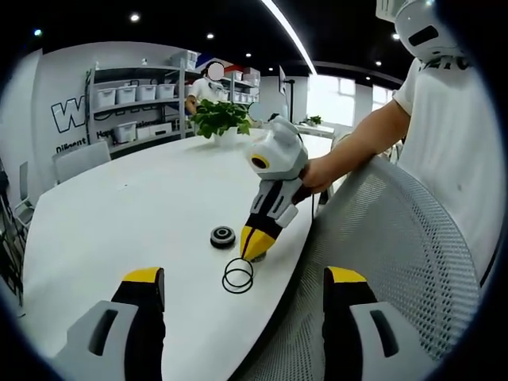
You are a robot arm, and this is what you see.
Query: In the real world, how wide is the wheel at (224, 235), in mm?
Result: 42
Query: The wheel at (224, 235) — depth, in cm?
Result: 27.8
